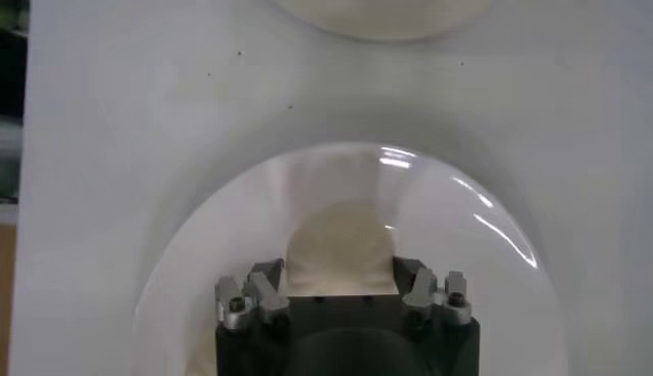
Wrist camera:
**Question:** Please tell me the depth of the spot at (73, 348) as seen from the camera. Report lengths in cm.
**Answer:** ~24.6 cm

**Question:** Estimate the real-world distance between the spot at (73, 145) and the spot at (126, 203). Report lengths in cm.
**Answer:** ~6.1 cm

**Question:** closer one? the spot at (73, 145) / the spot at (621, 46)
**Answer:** the spot at (73, 145)

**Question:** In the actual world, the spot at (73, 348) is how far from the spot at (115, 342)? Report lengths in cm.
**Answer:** ~2.9 cm

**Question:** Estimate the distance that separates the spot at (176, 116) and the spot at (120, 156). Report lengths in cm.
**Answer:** ~5.2 cm

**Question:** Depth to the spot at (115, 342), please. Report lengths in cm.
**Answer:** ~24.9 cm

